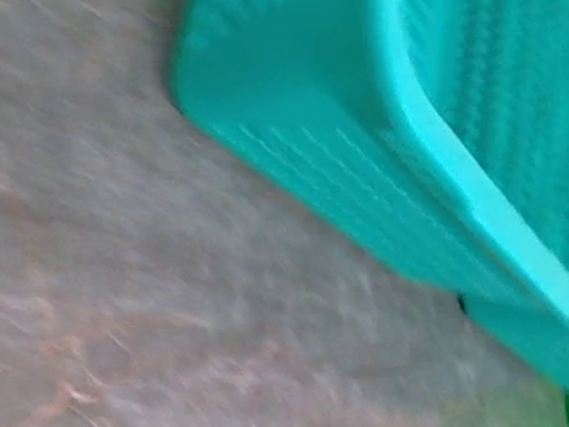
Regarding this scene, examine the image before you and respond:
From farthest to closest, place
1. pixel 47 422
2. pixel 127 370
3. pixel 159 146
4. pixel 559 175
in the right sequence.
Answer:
pixel 559 175
pixel 159 146
pixel 127 370
pixel 47 422

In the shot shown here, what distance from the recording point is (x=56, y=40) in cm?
21.5

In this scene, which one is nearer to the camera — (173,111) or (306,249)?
(173,111)

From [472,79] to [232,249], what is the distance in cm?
21.5

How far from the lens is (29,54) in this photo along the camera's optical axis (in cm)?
20.7

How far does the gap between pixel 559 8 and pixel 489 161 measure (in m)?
0.097

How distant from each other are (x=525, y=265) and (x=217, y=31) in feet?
0.401

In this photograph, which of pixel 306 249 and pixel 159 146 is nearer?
pixel 159 146

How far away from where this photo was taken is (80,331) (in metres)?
0.212

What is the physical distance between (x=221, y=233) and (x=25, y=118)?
93 mm

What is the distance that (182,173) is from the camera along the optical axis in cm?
25.7

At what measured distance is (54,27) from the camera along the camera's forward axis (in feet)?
0.706

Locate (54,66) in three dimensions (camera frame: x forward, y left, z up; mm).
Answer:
(214, 71, 45)

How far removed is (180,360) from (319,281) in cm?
9.7

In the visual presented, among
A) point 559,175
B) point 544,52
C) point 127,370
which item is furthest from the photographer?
point 544,52

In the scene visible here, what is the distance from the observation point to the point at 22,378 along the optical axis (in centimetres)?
19.3

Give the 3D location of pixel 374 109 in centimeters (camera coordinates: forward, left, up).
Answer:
(19.1, -2.3, 2.7)

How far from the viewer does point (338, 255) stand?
0.340 meters

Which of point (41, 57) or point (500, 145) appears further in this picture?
point (500, 145)

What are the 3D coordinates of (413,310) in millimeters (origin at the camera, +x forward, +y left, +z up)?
(400, -71, -55)

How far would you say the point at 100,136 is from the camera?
227mm

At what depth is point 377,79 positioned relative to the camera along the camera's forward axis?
0.544 ft
